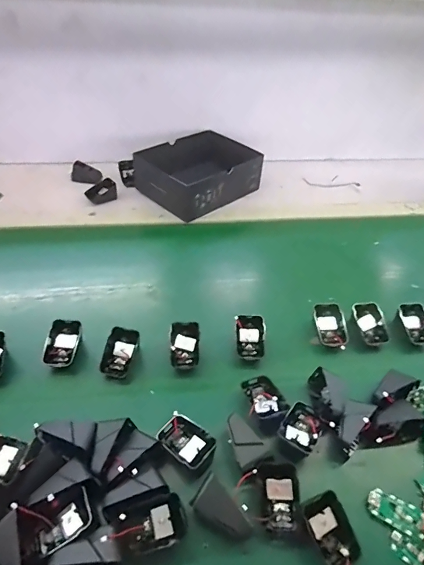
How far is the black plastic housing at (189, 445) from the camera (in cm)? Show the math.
Edges: (167, 421), (212, 457)
Real size ≈ 6.9 cm
Size in the image = √((212 - 167)² + (457 - 421)²) = 58 px
Focal length ≈ 380 px
Depth = focal length × real size / size in the image = 380 × 6.9 / 58 = 45.2 cm
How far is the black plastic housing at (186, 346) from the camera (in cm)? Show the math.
Edges: (184, 322), (184, 371)
Real size ≈ 7.1 cm
Size in the image = 371 - 322 = 49 px
Depth = focal length × real size / size in the image = 380 × 7.1 / 49 = 55.1 cm
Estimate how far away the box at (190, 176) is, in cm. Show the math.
Edges: (140, 192), (263, 154)
Real size ≈ 29.9 cm
Size in the image = √((263 - 140)² + (192 - 154)²) = 129 px
Depth = focal length × real size / size in the image = 380 × 29.9 / 129 = 88.1 cm
